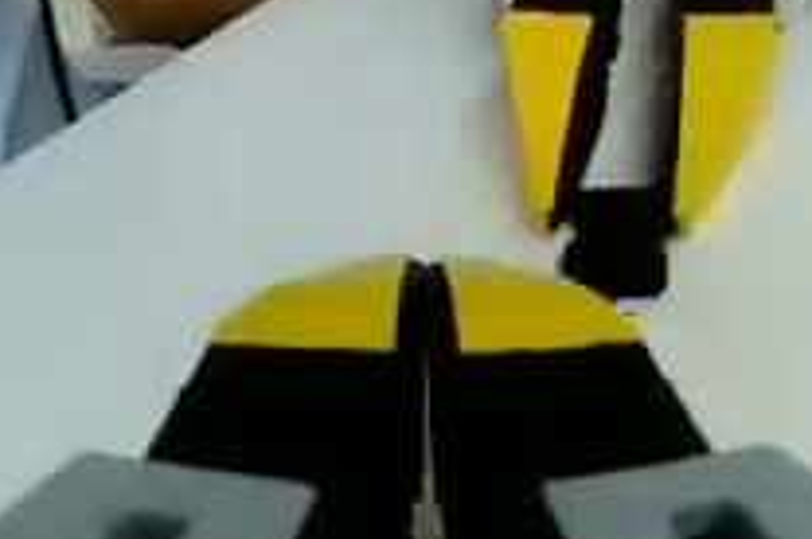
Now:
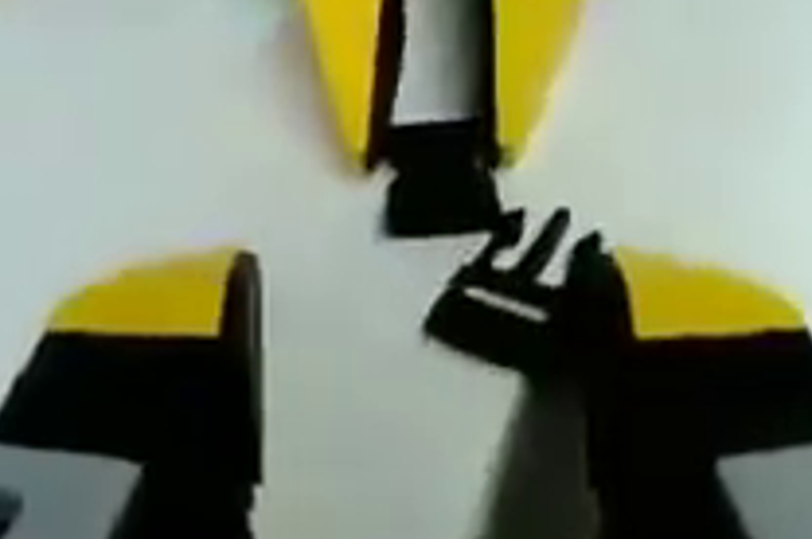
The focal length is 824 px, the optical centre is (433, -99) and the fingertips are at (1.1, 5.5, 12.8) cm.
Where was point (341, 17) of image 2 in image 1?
[539, 84]
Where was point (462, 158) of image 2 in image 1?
[640, 226]
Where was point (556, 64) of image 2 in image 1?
[743, 137]
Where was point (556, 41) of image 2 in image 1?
[744, 114]
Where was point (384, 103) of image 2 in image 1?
[575, 166]
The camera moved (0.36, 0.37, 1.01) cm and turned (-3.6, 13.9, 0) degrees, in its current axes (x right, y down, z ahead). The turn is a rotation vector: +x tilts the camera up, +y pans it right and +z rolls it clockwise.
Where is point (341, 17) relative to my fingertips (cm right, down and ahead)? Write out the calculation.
In image 1: (539, 84)
Lens distortion: too large to triangulate
Estimated depth ≈ 17.4 cm
Right of the camera = (x − centre x) × depth / focal length = (341 − 433) × 17.4 / 824 = -1.9 cm
Down from the camera = (y − centre y) × depth / focal length = (17 − (-99)) × 17.4 / 824 = 2.4 cm
From the fingertips = (right, down, depth) − fingertips = (-1.9, 2.4, 17.4) − (1.1, 5.5, 12.8) = (-3.0, -3.1, 4.6) cm
Between the fingers? no
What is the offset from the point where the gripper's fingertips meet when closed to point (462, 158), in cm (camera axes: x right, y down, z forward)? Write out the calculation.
In image 1: (640, 226)
Lens distortion: too large to triangulate
Estimated depth ≈ 15.9 cm
Right of the camera = (x − centre x) × depth / focal length = (462 − 433) × 15.9 / 824 = 0.6 cm
Down from the camera = (y − centre y) × depth / focal length = (158 − (-99)) × 15.9 / 824 = 5.0 cm
From the fingertips = (right, down, depth) − fingertips = (0.6, 5.0, 15.9) − (1.1, 5.5, 12.8) = (-0.5, -0.5, 3.1) cm
Between the fingers? no
